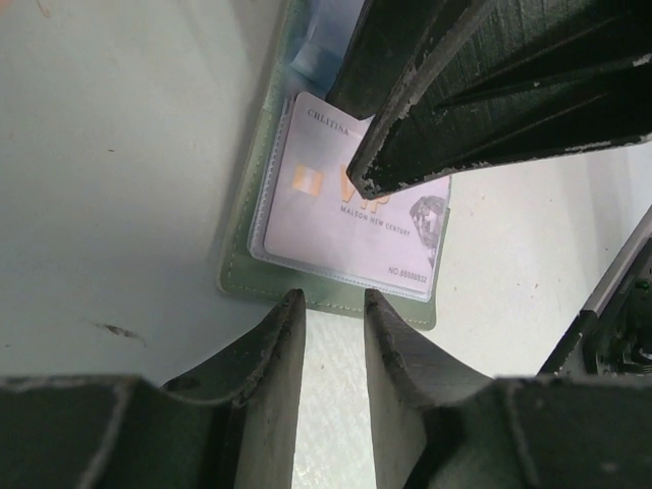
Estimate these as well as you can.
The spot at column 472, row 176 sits 22.6 cm from the camera.
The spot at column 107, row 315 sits 11.6 cm from the camera.
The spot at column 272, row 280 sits 14.5 cm from the camera.
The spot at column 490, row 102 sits 10.8 cm from the camera.
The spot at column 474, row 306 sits 23.1 cm from the camera.
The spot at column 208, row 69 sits 13.2 cm from the camera.
